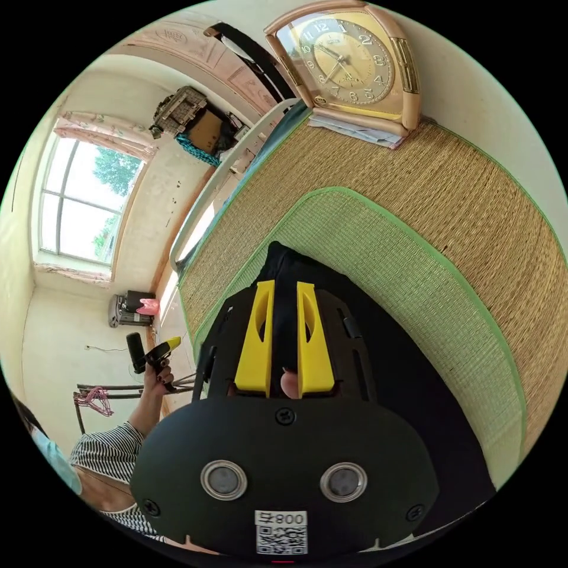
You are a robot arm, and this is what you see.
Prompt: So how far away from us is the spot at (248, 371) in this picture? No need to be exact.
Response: about 6 centimeters

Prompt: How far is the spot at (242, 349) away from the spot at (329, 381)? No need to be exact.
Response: about 4 centimeters

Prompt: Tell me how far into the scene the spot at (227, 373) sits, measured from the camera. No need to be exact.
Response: about 6 centimeters

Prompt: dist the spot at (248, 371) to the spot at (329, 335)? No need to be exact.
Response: about 4 centimeters

